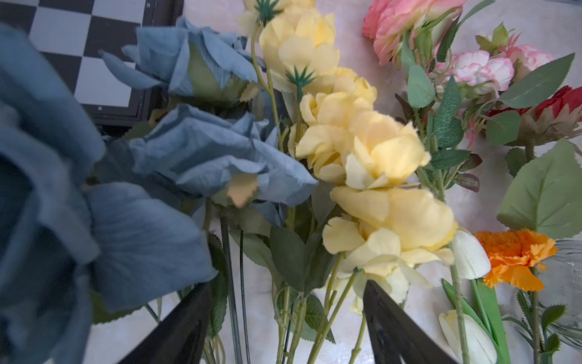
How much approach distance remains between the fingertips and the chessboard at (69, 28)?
Estimated 5 in.

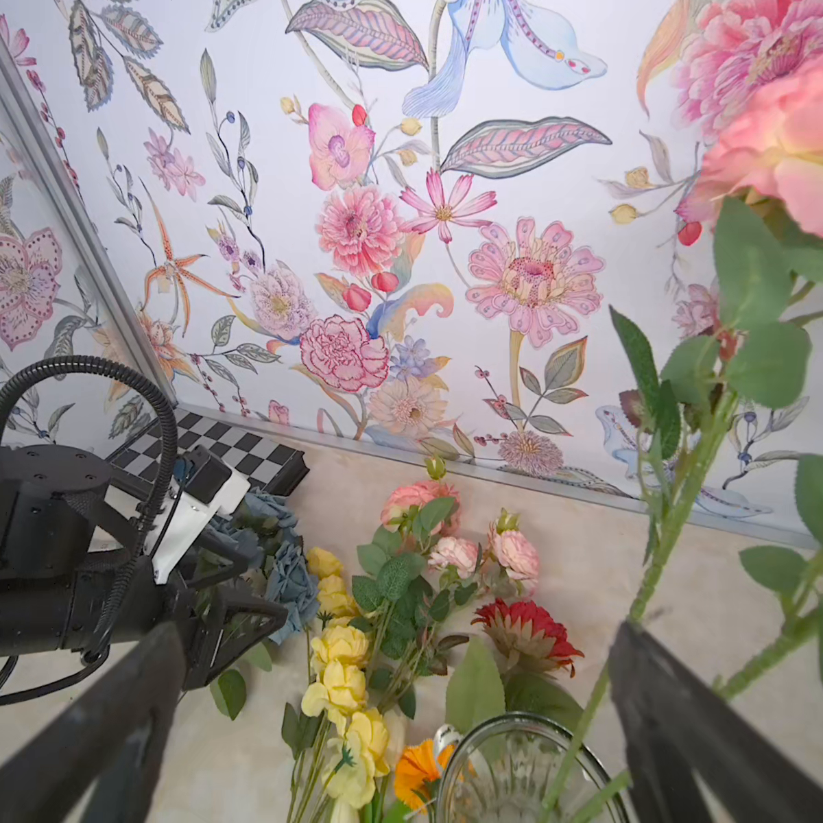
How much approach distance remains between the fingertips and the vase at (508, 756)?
Estimated 4 in.

